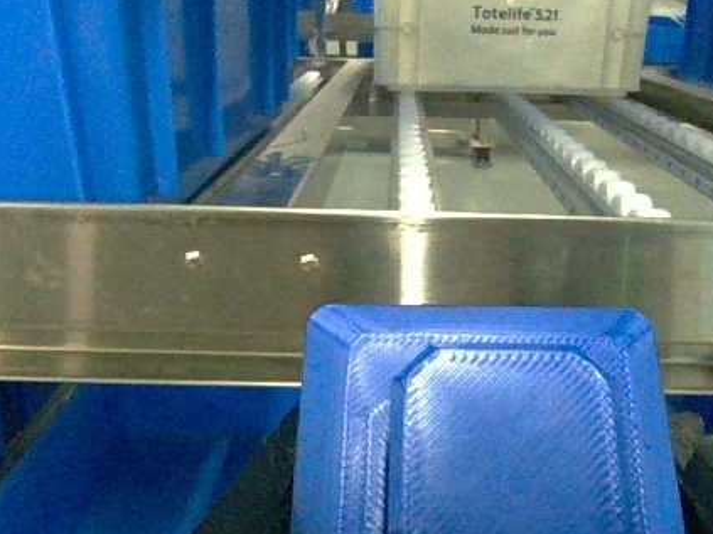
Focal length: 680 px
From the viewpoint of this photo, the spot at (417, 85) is 0.977 m away.
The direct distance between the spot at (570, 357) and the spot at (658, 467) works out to 0.015 m.
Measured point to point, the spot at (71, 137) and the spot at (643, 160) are 0.652 m apart.
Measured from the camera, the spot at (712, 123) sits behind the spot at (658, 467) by 0.727 m.
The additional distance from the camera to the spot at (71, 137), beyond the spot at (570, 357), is 0.268 m.
